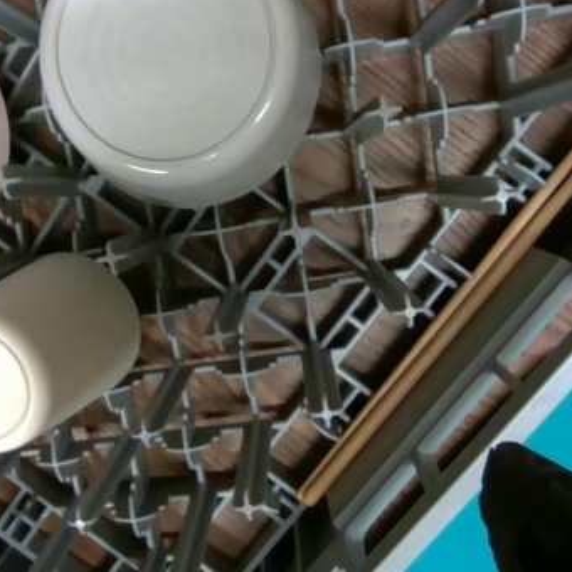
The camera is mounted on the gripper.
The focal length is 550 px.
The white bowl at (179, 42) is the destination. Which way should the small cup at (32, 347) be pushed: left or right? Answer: right
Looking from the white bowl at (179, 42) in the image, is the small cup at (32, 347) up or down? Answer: down
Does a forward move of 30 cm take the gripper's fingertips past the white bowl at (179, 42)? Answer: Yes
